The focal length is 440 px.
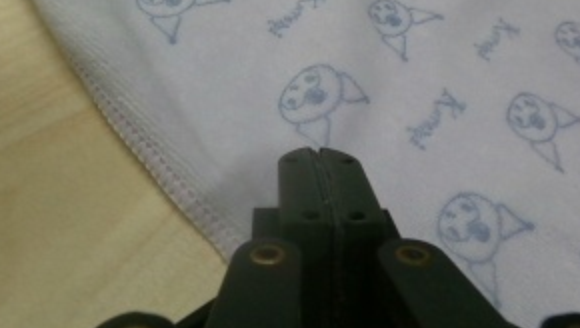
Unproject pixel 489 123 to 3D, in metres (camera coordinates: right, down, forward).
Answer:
(0.082, -0.017, 0.182)

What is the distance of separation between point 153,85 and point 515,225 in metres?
0.140

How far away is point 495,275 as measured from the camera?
14.7 cm

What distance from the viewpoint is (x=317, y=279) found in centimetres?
8.3

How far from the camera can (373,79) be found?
0.172 meters

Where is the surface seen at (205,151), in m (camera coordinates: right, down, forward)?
(-0.027, -0.004, 0.137)

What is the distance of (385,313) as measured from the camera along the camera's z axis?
0.075 m

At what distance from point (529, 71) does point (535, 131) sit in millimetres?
33

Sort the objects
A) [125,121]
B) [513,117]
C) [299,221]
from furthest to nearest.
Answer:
[513,117] → [125,121] → [299,221]

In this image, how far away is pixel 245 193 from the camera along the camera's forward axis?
0.133 meters

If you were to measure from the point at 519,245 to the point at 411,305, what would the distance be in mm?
116

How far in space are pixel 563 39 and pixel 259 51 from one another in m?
0.156

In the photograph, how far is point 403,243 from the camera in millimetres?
76

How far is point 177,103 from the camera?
14.4 cm

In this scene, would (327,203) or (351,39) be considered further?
(351,39)

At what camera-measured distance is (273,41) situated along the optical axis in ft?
0.543

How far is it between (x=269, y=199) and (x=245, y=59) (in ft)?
0.189

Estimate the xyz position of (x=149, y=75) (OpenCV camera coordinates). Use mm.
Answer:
(-48, -30, 144)

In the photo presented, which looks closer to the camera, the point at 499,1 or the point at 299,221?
the point at 299,221

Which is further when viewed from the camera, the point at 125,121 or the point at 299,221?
the point at 125,121

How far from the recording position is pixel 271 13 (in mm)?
169

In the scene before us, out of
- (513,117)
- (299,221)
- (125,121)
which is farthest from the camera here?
(513,117)

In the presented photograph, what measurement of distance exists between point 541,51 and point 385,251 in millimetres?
182
